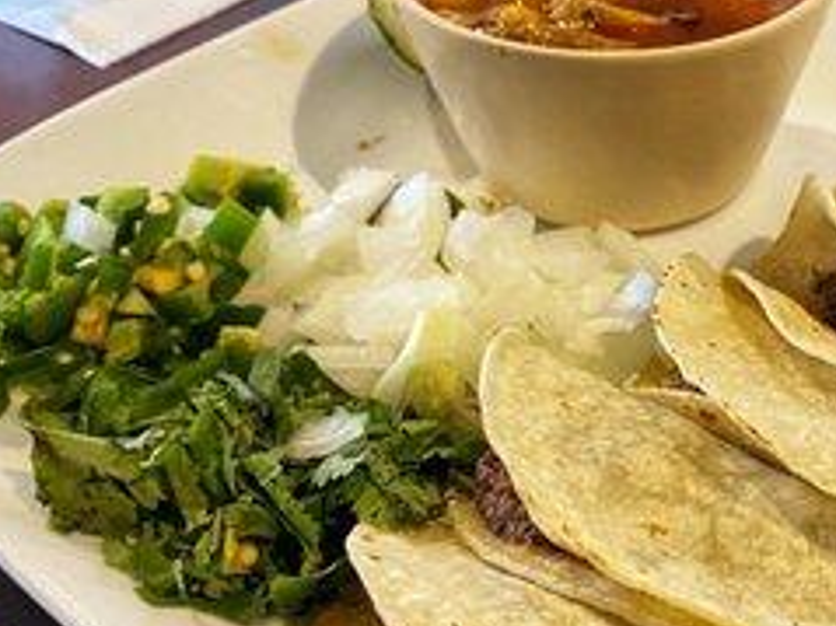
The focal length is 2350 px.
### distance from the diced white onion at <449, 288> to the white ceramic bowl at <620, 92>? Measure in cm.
6.4 cm

